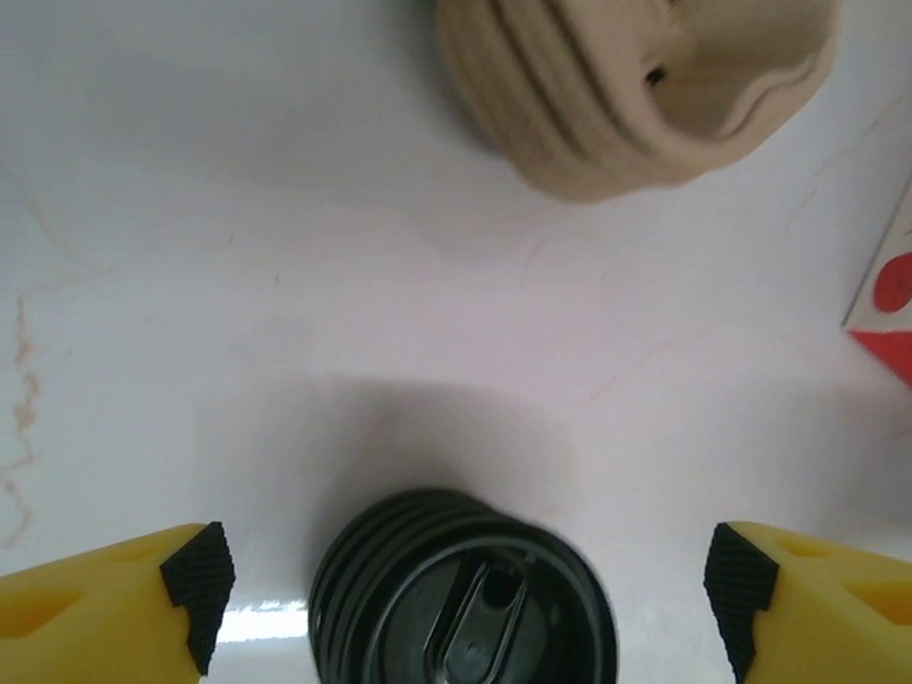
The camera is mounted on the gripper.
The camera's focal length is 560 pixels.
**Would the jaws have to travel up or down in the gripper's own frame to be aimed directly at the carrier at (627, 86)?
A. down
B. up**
B

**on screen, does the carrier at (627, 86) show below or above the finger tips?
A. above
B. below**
A

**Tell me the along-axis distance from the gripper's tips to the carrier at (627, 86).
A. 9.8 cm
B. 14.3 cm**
A

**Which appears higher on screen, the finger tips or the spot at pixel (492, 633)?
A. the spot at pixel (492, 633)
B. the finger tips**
B

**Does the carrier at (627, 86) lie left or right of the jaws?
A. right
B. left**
A

